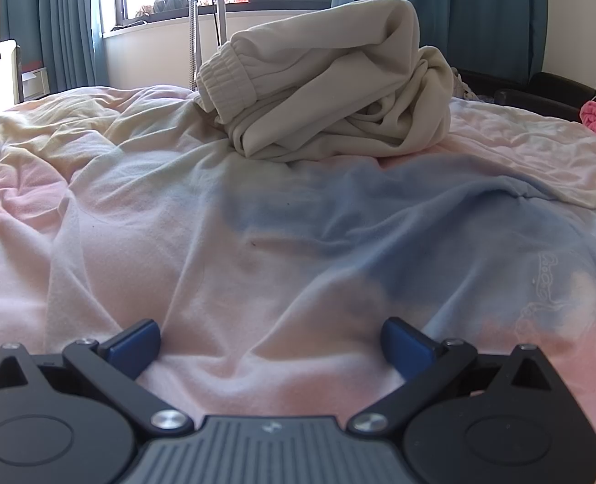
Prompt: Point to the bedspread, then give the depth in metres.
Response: <232, 230>, 0.195 meters

